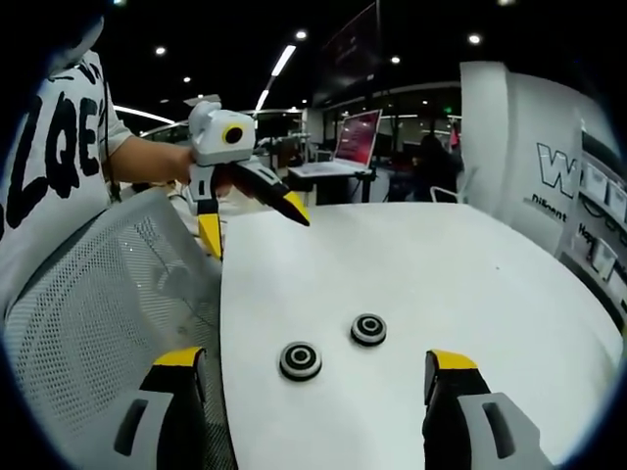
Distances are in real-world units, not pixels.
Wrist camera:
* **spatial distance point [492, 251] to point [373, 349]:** 52 cm
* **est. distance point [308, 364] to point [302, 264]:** 20 cm
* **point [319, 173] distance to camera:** 64 cm
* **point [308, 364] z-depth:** 18 cm
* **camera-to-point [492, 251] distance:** 44 cm
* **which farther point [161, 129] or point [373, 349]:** point [161, 129]
